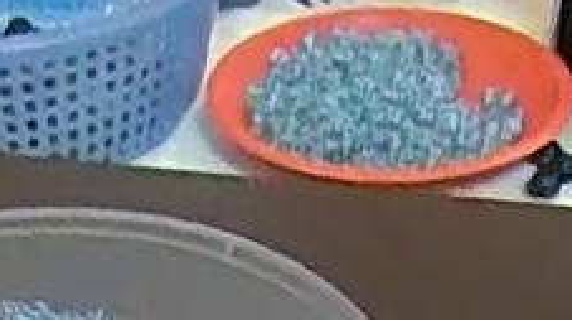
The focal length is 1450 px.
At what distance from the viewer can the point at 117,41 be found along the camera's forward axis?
0.710m

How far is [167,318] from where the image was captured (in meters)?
0.480

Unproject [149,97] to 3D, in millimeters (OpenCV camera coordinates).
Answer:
(-72, -33, 763)

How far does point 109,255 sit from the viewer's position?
482 mm

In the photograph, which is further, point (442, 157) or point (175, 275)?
point (442, 157)

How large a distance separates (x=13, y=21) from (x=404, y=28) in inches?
10.21

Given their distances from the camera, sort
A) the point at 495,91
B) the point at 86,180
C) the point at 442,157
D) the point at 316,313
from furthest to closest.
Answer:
the point at 495,91 → the point at 442,157 → the point at 86,180 → the point at 316,313

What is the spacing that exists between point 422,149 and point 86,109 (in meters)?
0.172

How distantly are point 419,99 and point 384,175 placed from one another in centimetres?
7.0

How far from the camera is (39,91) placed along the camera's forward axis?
0.717 metres

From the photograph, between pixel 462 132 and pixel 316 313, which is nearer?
pixel 316 313

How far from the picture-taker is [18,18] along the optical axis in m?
0.940

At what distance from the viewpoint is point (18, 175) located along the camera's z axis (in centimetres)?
57.2

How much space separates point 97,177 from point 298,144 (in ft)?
0.657

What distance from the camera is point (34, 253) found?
0.486 m

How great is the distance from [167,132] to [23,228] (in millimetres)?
334

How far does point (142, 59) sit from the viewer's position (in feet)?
2.413

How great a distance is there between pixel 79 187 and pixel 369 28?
1.095 ft

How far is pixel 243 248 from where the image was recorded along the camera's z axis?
0.465 meters

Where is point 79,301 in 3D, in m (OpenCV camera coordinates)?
(-0.070, 0.048, 0.491)

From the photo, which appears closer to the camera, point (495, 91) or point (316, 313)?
point (316, 313)

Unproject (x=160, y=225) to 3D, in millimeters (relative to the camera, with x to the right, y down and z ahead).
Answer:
(-41, 21, 475)

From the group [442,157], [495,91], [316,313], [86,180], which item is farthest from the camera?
[495,91]
